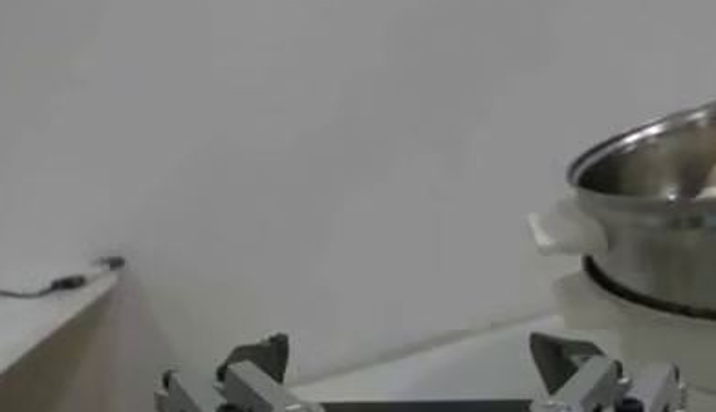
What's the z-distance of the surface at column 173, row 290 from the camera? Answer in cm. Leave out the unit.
75
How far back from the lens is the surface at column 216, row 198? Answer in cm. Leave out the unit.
72
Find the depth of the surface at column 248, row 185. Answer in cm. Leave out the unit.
72
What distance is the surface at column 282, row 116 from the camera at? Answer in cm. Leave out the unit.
70
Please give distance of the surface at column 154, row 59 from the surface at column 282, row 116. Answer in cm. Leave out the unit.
16
